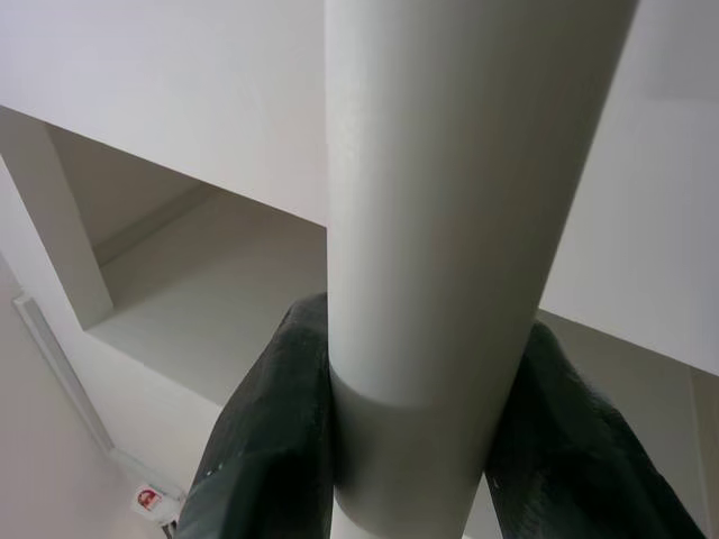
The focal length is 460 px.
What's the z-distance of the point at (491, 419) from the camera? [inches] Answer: 2.6in
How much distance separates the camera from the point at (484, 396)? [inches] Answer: 2.5in
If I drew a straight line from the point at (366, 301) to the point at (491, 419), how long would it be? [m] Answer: 0.027m
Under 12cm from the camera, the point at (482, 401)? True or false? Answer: true
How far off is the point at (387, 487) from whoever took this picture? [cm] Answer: 7.1cm
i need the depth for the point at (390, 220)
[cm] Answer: 5.5cm
